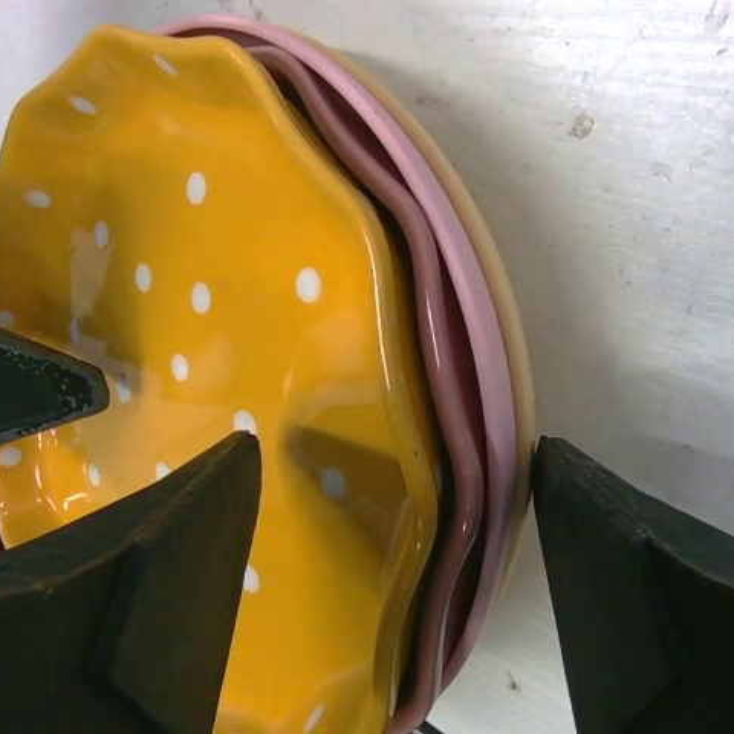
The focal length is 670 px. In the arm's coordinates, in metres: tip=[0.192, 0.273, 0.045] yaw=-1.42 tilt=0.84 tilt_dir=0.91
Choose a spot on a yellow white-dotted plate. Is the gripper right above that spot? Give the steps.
Yellow white-dotted plate: pixel (185, 248)
Where the gripper would land: (394, 447)
Error right in the picture ~ -0.064 m
Error up in the picture ~ 0.040 m
Picture right, in the arm's axes = (cos(yaw), sin(yaw)) = (cos(-1.42), sin(-1.42)) = (0.150, -0.989)
Picture up, in the arm's axes = (-sin(yaw), cos(yaw)) = (0.989, 0.150)
Move = error right * picture right + error up * picture up = -0.064 * (0.150, -0.989) + 0.040 * (0.989, 0.150) = (0.030, 0.069) m
New position = tip + move = (0.192, 0.273) + (0.030, 0.069) = (0.222, 0.342) m
Distance to move = sqrt(0.030**2 + 0.069**2) = 0.075 m
Lined up (within 0.02 m)? 0.075 >= 0.02, so no
